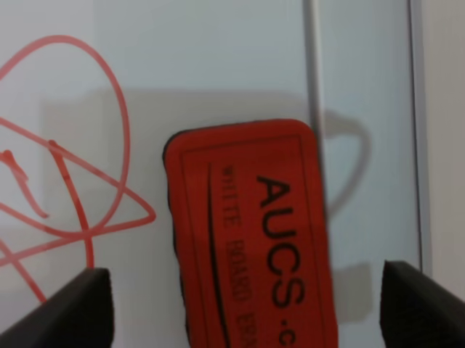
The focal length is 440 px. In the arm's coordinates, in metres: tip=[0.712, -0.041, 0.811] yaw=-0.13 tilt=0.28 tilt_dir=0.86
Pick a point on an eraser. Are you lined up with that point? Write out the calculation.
Eraser: pixel (245, 188)
Where the gripper would land: (217, 235)
Offset right in the image ≈ 0.010 m
Offset up in the image ≈ 0.017 m
Image right, in the arm's axes = (cos(yaw), sin(yaw)) = (cos(-0.13), sin(-0.13)) = (0.992, -0.130)
Image up, in the arm's axes = (-sin(yaw), cos(yaw)) = (0.130, 0.992)
Move = offset right × image right + offset up × image up = 0.010 × (0.992, -0.130) + 0.017 × (0.130, 0.992) = (0.012, 0.016) m
Goal = tip + move = (0.712, -0.041) + (0.012, 0.016) = (0.724, -0.025) m
Length of the move = √(0.012² + 0.016²) = 0.02000 m
Lined up (within 0.02 m)? 0.02000 ≥ 0.02, so no
